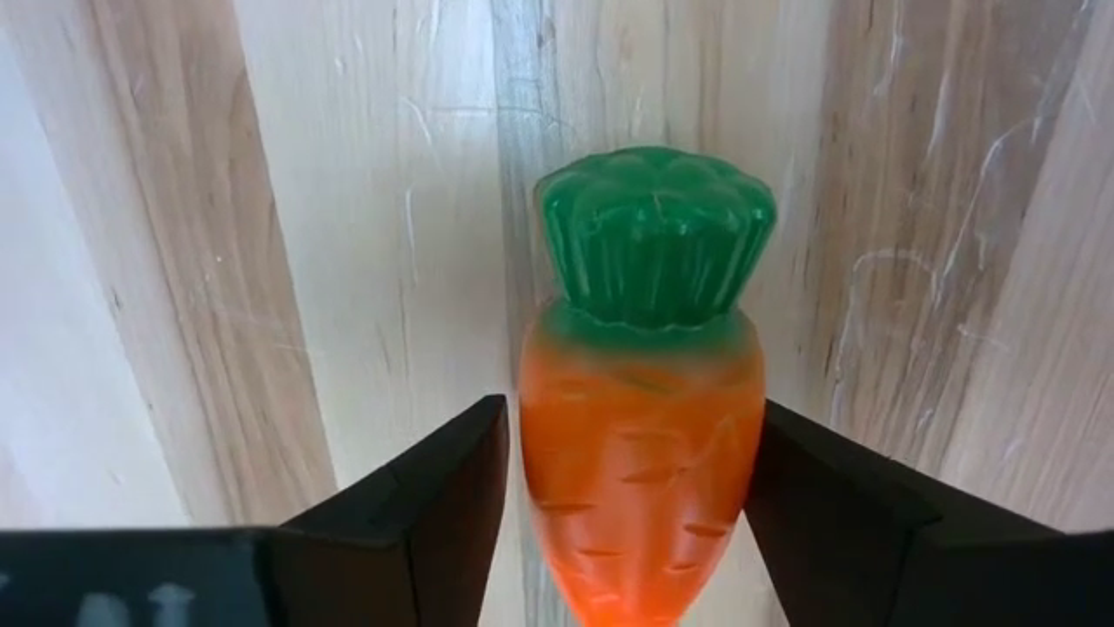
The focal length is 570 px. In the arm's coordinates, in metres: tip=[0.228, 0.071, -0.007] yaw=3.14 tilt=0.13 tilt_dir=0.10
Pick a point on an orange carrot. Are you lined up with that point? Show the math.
Orange carrot: pixel (636, 434)
Where the gripper would land: (614, 417)
Offset right in the picture ≈ 0.004 m
Offset up in the picture ≈ 0.013 m (measured in the arm's xy plane; from this camera angle, the point appears below the landing spot)
Picture right, in the arm's axes = (cos(yaw), sin(yaw)) = (cos(3.14), sin(3.14)) = (-1.000, 0.002)
Picture up, in the arm's axes = (-sin(yaw), cos(yaw)) = (-0.002, -1.000)
Move = offset right × picture right + offset up × picture up = 0.004 × (-1.000, 0.002) + 0.013 × (-0.002, -1.000) = (-0.004, -0.013) m
Goal = tip + move = (0.228, 0.071) + (-0.004, -0.013) = (0.224, 0.058) m
Length of the move = √((-0.004)² + (-0.013)²) = 0.014 m
Lined up (within 0.02 m)? 0.014 < 0.02, so yes
